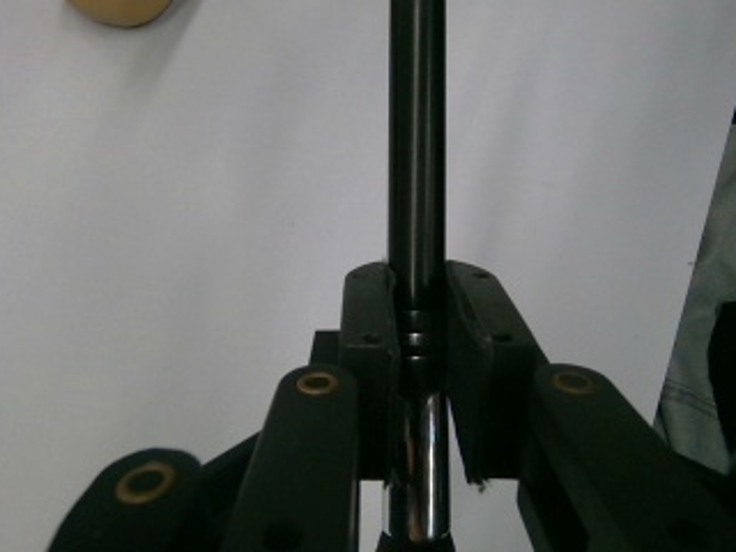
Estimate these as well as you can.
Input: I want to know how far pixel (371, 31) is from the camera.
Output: 25.7 centimeters
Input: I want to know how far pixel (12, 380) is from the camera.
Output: 22.3 centimeters
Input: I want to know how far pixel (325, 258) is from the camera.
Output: 23.0 centimeters
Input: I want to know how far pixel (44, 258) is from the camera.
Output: 23.6 centimeters
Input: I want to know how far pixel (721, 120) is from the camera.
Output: 23.7 centimeters
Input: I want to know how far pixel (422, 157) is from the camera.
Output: 8.8 centimeters
